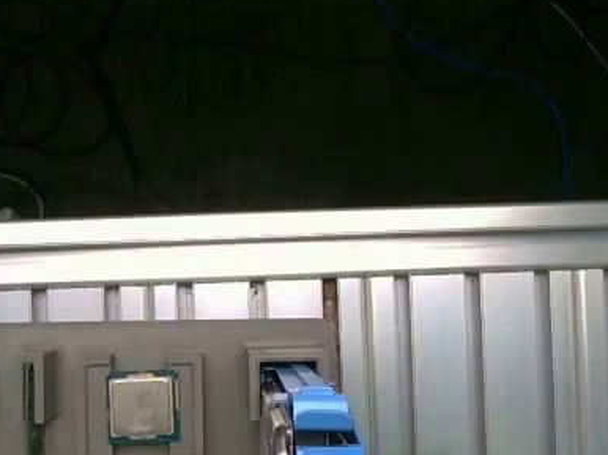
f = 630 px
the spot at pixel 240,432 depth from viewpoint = 31.9 centimeters
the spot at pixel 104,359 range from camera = 30.7 centimeters
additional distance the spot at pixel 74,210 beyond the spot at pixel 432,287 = 78.9 centimeters
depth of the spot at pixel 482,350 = 34.6 centimeters
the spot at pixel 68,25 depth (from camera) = 117.7 centimeters
